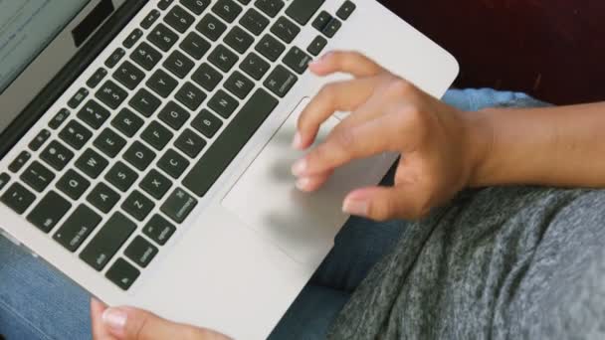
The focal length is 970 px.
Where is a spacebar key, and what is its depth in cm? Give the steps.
Pixel: (230, 142)
Endpoints: (191, 191), (270, 94)
Span in the image = sqrt((270 - 191)^2 + (191 - 94)^2) = 125 px
Actual span: about 8.8 cm
Depth = focal length * actual span / span in the image = 970 * 8.8 / 125 = 68.3 cm
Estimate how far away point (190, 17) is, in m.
0.705
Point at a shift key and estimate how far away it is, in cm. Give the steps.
Pixel: (107, 242)
Endpoints: (89, 264), (127, 219)
Span in the image = sqrt((127 - 89)^2 + (264 - 219)^2) = 59 px
Actual span: about 4.0 cm
Depth = focal length * actual span / span in the image = 970 * 4.0 / 59 = 65.8 cm
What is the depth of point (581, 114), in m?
0.666
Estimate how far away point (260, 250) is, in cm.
67.4
